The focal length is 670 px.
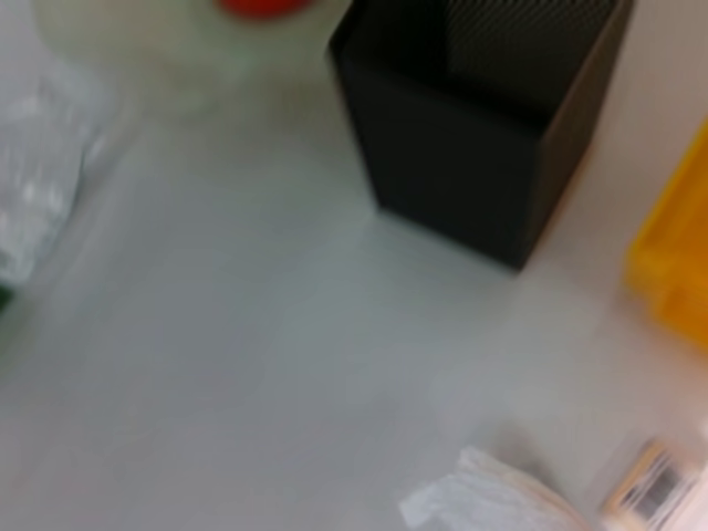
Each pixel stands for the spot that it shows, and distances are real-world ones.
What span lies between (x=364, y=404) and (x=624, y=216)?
144mm

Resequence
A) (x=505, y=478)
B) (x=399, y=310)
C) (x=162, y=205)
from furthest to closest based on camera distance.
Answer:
(x=162, y=205)
(x=399, y=310)
(x=505, y=478)

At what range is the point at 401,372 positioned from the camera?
29.6cm

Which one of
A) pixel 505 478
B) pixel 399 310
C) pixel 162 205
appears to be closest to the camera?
pixel 505 478

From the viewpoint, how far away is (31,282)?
0.345 metres

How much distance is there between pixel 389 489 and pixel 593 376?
97 millimetres

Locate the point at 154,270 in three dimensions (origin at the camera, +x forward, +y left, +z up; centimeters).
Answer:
(33.5, 10.3, -0.2)

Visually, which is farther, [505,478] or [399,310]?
[399,310]

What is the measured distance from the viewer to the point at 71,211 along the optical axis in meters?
0.357

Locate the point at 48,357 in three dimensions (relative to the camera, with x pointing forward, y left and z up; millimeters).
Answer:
(327, 152, -44)

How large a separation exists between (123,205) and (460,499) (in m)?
0.222

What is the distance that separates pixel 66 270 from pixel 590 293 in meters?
0.255

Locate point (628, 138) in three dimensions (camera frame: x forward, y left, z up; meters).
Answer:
(0.318, -0.126, 0.060)

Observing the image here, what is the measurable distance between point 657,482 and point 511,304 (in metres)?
0.090

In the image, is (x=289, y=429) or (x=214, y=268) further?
(x=214, y=268)

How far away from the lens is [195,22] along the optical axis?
38.3cm

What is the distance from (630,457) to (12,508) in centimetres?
26.7

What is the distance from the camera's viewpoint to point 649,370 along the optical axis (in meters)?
0.280

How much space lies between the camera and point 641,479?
0.869ft

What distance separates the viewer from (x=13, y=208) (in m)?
0.365

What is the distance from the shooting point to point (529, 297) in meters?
0.299

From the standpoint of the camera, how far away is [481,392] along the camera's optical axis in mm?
287
